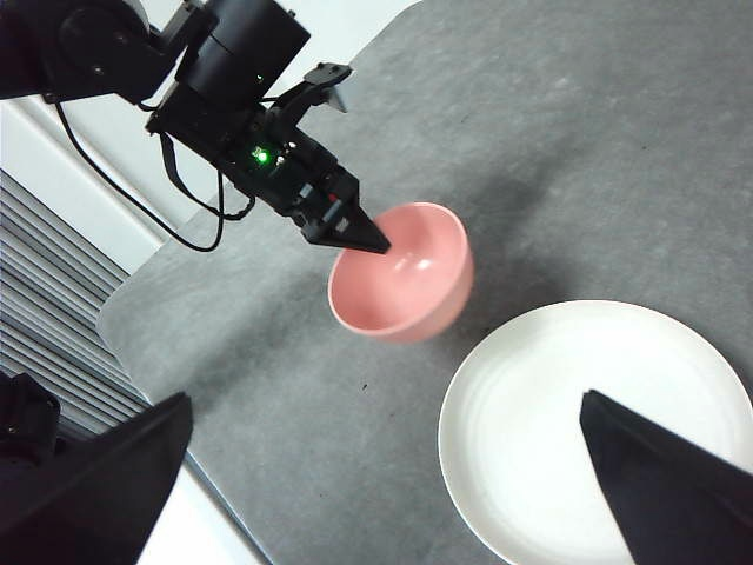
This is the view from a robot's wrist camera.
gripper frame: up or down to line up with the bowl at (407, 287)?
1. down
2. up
1
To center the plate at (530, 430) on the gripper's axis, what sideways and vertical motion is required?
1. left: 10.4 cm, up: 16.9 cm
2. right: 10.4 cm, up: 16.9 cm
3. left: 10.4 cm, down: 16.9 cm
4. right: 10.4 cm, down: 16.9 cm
4
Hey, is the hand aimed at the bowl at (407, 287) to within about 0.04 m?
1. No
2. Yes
1
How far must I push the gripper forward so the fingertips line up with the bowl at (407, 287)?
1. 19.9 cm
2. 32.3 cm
2
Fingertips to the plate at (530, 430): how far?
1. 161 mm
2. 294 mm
2
